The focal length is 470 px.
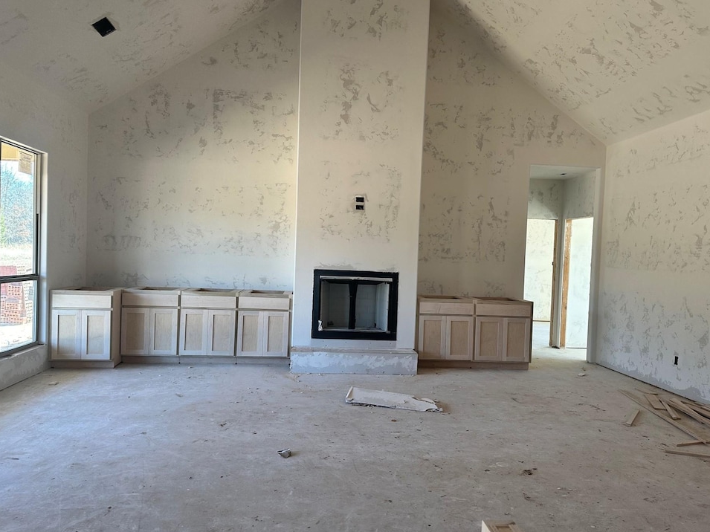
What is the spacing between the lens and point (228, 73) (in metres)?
6.10

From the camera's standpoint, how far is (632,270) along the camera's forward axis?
566 centimetres

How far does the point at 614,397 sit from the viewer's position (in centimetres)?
473

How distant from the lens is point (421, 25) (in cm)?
548

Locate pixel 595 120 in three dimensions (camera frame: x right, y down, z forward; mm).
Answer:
(3054, -1846, 5966)

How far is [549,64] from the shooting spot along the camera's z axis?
18.3 ft

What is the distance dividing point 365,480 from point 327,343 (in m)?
2.72

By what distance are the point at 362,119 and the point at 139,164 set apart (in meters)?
2.88

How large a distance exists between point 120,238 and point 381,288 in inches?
132

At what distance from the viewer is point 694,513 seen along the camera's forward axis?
258 cm

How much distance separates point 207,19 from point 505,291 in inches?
197

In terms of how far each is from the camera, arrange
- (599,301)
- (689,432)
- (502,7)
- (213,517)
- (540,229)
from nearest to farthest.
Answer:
(213,517), (689,432), (502,7), (599,301), (540,229)

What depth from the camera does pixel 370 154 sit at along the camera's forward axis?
5505mm

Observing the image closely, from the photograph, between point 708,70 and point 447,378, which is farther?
point 447,378

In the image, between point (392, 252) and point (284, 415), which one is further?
point (392, 252)

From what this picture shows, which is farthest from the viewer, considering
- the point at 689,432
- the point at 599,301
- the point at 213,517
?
the point at 599,301

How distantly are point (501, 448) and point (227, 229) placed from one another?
424 cm

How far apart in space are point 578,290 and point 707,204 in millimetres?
2837

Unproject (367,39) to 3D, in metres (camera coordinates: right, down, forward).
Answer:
(0.15, -2.60, 5.47)

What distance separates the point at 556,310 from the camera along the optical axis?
730 cm

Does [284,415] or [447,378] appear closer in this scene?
[284,415]

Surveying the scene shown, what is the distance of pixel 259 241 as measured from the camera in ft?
20.2

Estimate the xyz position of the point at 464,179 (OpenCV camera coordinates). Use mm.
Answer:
(1484, -1172, 6387)
